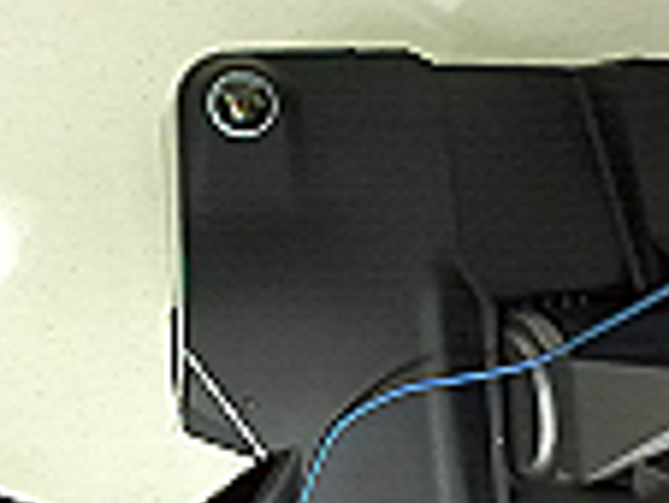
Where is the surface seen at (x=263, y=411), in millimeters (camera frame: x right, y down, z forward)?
(-52, 119, 405)

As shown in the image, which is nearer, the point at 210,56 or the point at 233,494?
the point at 233,494

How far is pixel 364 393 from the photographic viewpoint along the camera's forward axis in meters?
0.409

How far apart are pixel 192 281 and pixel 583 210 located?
1.194 feet

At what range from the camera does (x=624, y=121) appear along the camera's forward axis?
49.7 centimetres

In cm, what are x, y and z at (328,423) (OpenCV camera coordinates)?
(-0.4, 12.8, 40.5)

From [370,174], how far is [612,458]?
10.62 inches

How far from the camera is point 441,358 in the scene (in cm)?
41.4

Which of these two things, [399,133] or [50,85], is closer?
[399,133]

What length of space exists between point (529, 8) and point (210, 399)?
74.6cm

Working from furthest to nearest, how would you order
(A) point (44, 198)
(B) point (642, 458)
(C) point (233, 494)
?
1. (A) point (44, 198)
2. (B) point (642, 458)
3. (C) point (233, 494)

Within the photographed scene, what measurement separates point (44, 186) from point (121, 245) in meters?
0.116

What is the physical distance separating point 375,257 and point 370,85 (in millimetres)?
151

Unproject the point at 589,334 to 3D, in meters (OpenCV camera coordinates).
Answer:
(0.163, 0.053, 0.334)

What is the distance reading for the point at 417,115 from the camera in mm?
462

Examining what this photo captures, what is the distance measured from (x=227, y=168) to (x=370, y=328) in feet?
0.558

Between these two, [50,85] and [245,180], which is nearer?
[245,180]

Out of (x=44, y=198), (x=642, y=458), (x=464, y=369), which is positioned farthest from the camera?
(x=44, y=198)

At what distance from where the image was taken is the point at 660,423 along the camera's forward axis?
11.27 inches

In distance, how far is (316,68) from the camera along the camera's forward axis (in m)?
0.458

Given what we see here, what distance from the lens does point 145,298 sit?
69.4 centimetres

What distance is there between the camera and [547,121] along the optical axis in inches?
20.71

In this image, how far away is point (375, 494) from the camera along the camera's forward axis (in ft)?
1.310
